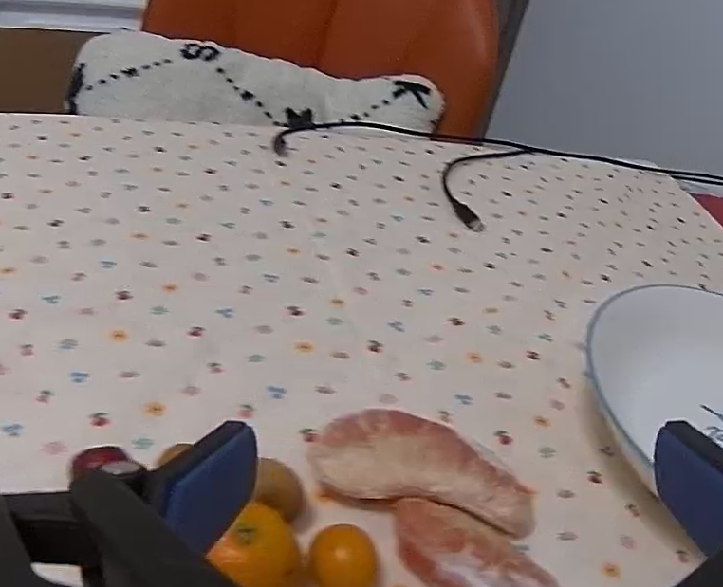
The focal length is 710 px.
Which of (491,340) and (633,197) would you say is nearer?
(491,340)

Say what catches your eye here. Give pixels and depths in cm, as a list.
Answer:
- small kumquat (343, 565): 22.0 cm
- dotted tablecloth (87, 295): 32.9 cm
- mandarin (263, 556): 20.3 cm
- white plate (676, 352): 36.6 cm
- kiwi (282, 489): 23.7 cm
- orange chair (334, 1): 90.2 cm

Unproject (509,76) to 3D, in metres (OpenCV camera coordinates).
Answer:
(0.394, -0.590, 1.827)

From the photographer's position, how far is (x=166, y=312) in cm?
33.4

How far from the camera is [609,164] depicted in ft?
2.080

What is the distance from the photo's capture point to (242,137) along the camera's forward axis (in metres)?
0.515

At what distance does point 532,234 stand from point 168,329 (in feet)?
0.883

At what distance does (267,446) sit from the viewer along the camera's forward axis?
0.278 meters

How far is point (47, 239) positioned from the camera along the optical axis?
359mm

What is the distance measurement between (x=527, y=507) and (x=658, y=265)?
292 millimetres

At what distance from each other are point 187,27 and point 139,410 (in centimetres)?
70.5

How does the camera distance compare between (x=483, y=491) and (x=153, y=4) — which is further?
(x=153, y=4)

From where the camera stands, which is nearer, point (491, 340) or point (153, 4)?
point (491, 340)

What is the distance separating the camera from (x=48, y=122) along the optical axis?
47.4 centimetres

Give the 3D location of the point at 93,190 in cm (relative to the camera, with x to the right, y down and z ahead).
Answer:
(-16.6, -6.1, 41.1)

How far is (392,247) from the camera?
428 mm

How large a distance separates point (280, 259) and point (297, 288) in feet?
0.089

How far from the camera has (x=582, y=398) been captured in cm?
34.3
